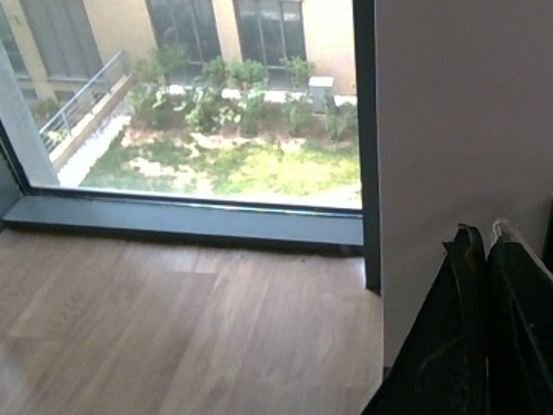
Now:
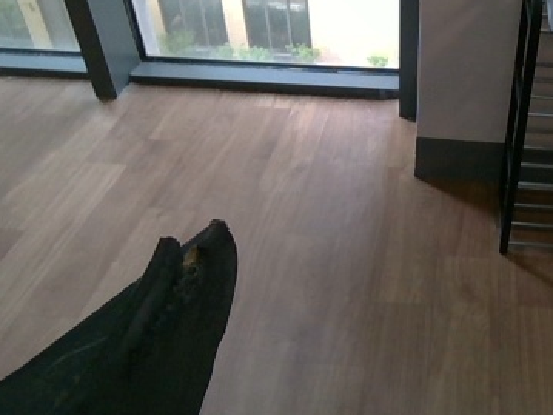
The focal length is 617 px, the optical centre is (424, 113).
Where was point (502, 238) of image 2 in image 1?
hidden
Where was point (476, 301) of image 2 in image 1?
hidden
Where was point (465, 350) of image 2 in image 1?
hidden
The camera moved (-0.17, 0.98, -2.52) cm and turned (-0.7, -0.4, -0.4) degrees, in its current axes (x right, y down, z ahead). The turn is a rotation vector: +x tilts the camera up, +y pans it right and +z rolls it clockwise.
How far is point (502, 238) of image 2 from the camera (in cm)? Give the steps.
In image 1: hidden, so can't triangulate
Depth ≈ 109.3 cm
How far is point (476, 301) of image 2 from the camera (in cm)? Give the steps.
In image 1: hidden, so can't triangulate
Depth ≈ 101.9 cm
